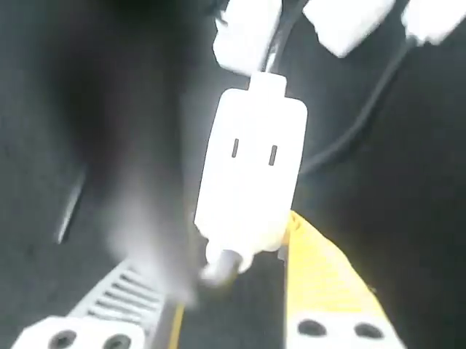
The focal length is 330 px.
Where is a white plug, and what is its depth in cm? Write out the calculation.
Location: (256, 141)
Endpoints: (234, 251), (270, 73)
Span in pixels = √((270 - 234)² + (251 - 73)²) = 182 px
Actual span ≈ 6.2 cm
Depth = focal length × actual span / span in pixels = 330 × 6.2 / 182 = 11.2 cm
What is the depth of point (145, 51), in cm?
22.6
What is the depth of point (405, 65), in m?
0.204
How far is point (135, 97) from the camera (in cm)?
22.2
